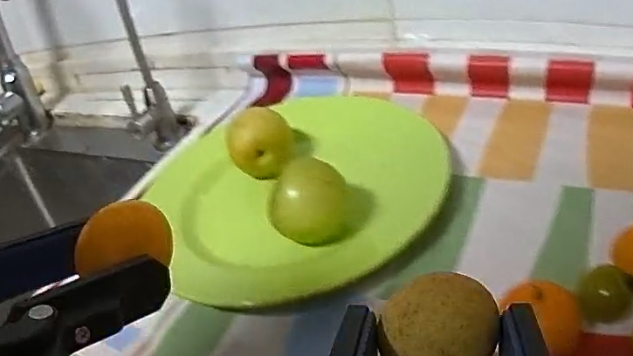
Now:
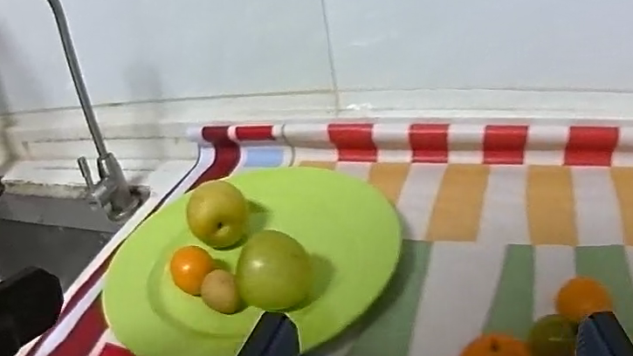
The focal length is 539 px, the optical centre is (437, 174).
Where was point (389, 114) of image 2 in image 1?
[448, 45]
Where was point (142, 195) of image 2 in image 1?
[190, 124]
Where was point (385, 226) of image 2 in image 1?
[435, 160]
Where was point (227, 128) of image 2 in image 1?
[279, 57]
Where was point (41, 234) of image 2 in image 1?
[86, 165]
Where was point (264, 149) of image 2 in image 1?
[317, 79]
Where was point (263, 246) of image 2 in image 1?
[300, 175]
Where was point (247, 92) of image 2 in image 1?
[301, 21]
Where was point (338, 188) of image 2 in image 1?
[390, 119]
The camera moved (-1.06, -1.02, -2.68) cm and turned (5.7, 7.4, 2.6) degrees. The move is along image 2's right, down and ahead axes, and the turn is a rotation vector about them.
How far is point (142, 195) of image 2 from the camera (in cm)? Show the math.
Match in image 1: (190, 124)
Lens distortion: too large to triangulate
Depth by eye ≈ 48.7 cm
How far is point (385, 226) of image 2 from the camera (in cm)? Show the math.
Match in image 1: (435, 160)
Lens distortion: small
With the camera's turn undone = (435, 160) rotated by (-5.7, -7.4, -2.6) degrees = (365, 216)
Shift in x = 365 - 385 = -20 px
Pixels from centre = 365 - 437 = -72 px
Depth = (focal length · move right - pixels from centre · move ahead) / shift = (539 · (-1.06) - (-72) · (-2.68)) / (-20) = (-571.34 - 192.96) / (-20) = -764.3 / (-20) = 38.2 cm
